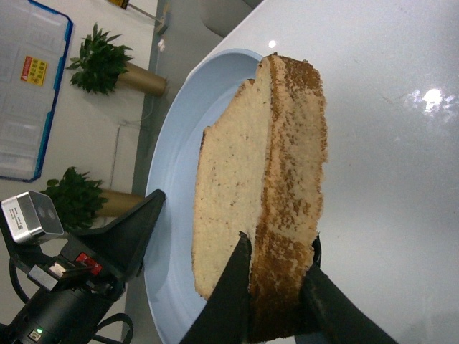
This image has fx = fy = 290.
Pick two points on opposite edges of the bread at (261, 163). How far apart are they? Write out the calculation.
Physical size ≈ 7.1 cm
Opposite edges: (250, 292), (271, 55)
Apparent size = √((271 − 250)² + (292 − 55)²) = 238 px
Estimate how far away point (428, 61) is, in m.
0.370
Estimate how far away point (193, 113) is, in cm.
24.1
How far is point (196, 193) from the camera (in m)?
0.194
